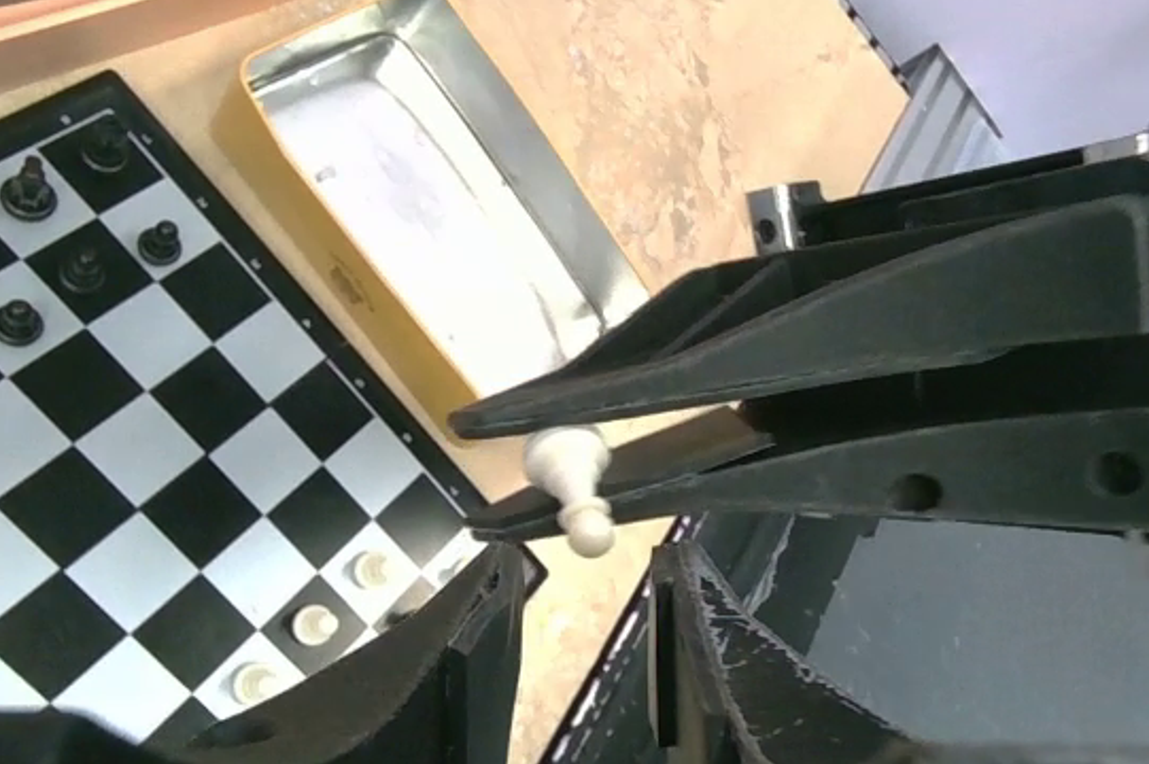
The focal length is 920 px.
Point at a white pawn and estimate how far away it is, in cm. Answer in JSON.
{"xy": [568, 450], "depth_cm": 16.1}
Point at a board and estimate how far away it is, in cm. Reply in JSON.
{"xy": [160, 478], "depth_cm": 34.3}
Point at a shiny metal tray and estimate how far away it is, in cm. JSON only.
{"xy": [398, 117], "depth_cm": 44.7}
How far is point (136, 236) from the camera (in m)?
0.355
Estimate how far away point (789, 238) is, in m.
0.208
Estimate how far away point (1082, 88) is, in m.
0.721
